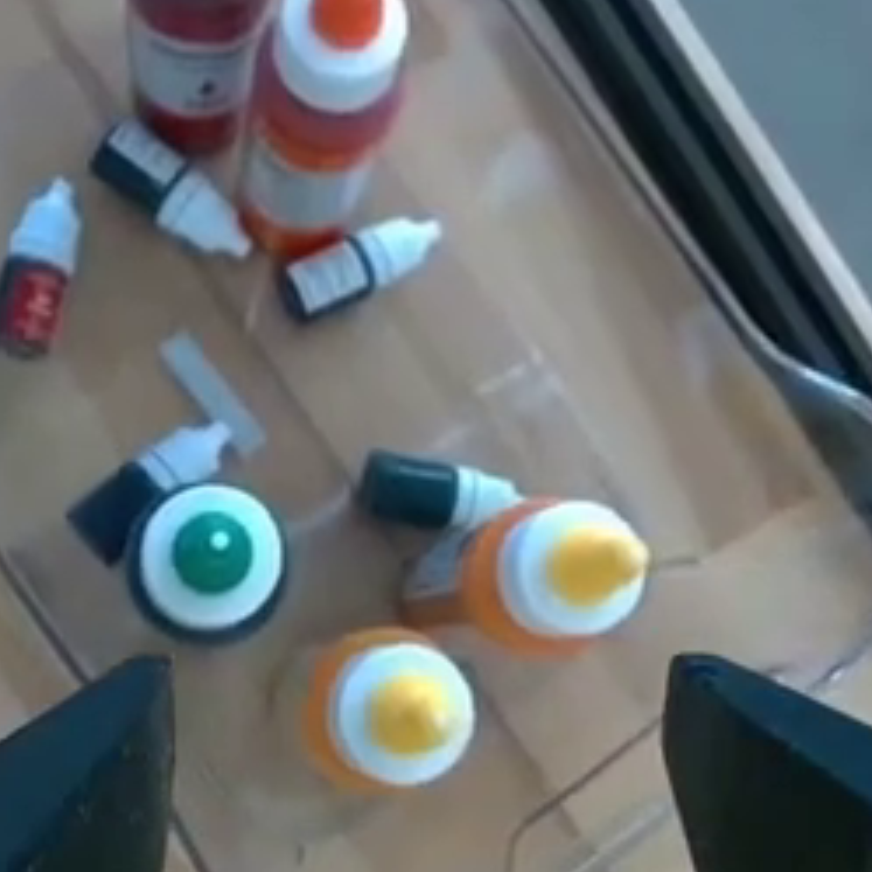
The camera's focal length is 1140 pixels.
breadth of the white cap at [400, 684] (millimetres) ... 27
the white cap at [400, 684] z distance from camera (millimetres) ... 215
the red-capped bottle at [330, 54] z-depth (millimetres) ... 238
